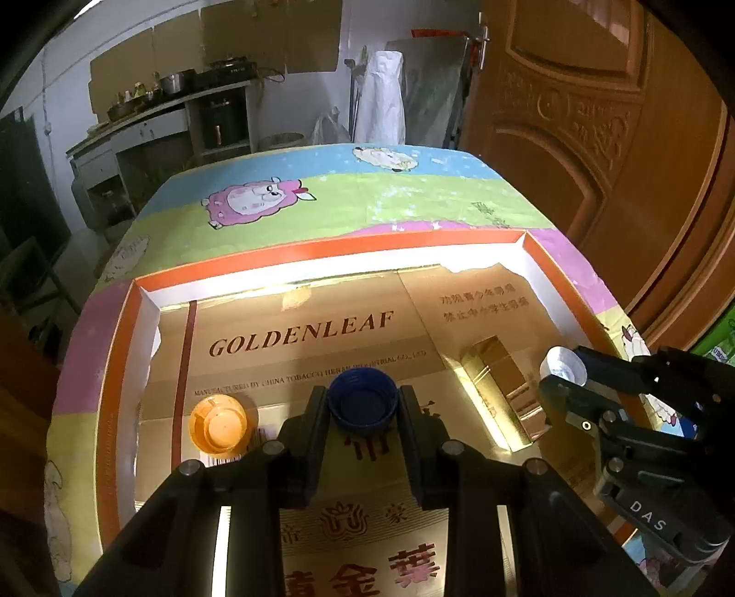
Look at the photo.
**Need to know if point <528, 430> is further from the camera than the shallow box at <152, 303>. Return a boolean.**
false

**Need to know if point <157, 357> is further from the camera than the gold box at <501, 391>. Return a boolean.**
true

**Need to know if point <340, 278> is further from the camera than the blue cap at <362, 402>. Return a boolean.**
true

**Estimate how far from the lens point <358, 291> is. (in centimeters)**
18.4 cm

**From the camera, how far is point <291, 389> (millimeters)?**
137 mm

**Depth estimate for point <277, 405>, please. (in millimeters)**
129 mm

